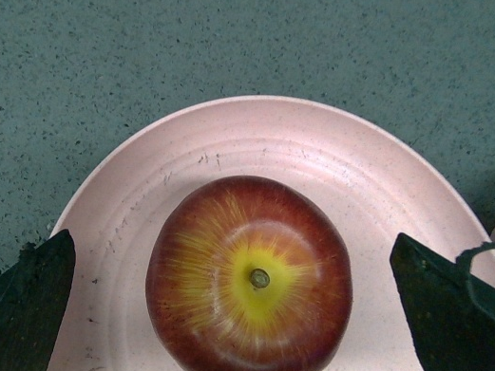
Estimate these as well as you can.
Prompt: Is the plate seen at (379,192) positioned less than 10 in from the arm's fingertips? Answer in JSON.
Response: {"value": true}

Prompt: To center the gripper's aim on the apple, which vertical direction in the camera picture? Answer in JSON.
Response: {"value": "down"}

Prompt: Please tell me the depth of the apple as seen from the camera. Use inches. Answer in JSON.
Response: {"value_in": 4.8}

